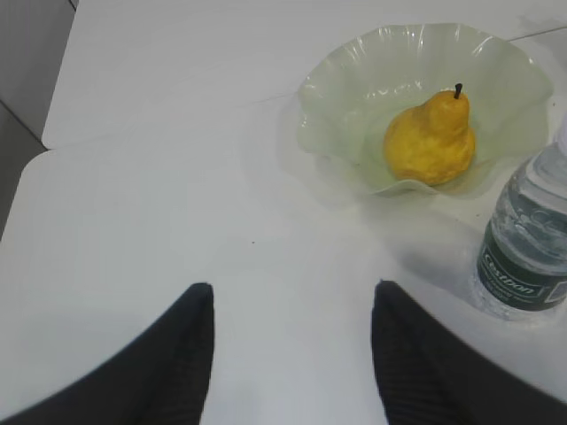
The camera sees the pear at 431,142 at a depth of 347 mm.
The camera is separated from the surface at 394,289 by 113 mm.
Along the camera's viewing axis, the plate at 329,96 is 439 mm out.
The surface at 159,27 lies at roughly 643 mm from the camera.
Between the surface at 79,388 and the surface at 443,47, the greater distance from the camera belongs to the surface at 443,47.
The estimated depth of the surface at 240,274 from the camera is 376 mm.
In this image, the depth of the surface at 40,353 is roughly 368 mm.
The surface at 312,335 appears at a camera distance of 333 mm.
